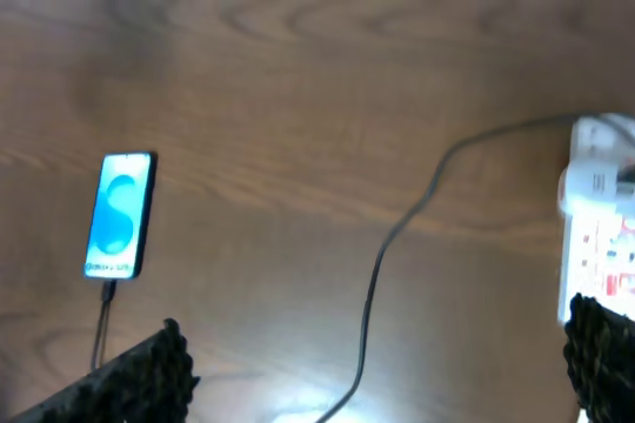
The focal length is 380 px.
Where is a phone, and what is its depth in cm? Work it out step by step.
Location: (128, 168)
Edges: (110, 277), (130, 153)
Apparent span = √((130 - 110)² + (277 - 153)²) = 126 px
Physical span ≈ 15.5 cm
Distance from the camera = focal length × physical span / apparent span = 380 × 15.5 / 126 = 46.7 cm
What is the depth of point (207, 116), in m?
0.48
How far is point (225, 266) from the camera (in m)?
0.44
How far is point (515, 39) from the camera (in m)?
0.43
